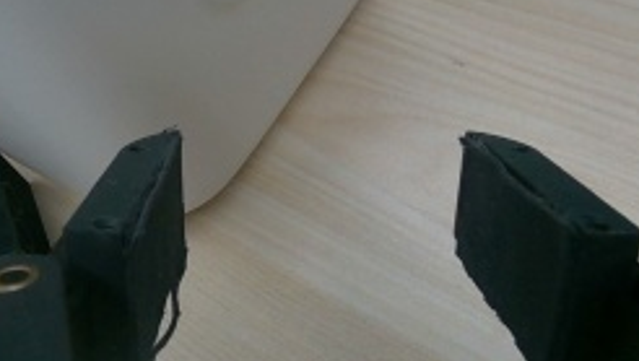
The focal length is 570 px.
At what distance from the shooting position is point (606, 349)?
0.077 m

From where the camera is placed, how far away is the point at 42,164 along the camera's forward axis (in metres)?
0.180

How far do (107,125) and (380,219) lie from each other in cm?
10.3

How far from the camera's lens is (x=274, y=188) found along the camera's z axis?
208 millimetres

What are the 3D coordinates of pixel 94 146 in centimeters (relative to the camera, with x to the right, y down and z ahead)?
(-5.9, -0.9, 14.5)

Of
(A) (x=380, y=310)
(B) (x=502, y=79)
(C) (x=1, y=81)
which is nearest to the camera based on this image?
(C) (x=1, y=81)

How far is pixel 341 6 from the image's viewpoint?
8.63 inches

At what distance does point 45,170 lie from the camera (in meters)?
0.185

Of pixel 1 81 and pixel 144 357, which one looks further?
pixel 1 81

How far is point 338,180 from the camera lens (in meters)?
0.208

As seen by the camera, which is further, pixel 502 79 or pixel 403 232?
pixel 502 79

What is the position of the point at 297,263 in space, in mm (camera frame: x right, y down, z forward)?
(-8, 28, 194)

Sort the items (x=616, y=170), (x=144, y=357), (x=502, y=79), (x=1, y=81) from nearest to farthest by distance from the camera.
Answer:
(x=144, y=357), (x=1, y=81), (x=616, y=170), (x=502, y=79)

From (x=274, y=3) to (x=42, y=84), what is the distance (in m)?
0.068

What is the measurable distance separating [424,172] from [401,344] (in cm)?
6.1

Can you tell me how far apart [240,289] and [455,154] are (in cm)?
9.2

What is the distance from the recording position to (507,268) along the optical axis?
0.088 meters

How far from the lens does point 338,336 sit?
0.182m

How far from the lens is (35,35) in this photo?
0.344 ft

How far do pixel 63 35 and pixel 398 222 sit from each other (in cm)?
12.9

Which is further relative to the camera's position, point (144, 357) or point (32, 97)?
point (32, 97)

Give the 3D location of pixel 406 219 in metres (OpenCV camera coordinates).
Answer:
(0.030, 0.013, 0.201)

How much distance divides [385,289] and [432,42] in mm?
108
